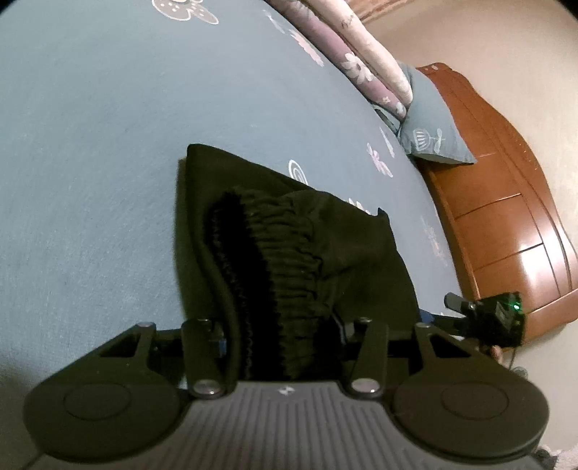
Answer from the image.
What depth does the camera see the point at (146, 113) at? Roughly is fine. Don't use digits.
fourteen centimetres
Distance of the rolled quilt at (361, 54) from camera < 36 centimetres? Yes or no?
no
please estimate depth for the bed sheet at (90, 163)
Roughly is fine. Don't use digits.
eleven centimetres
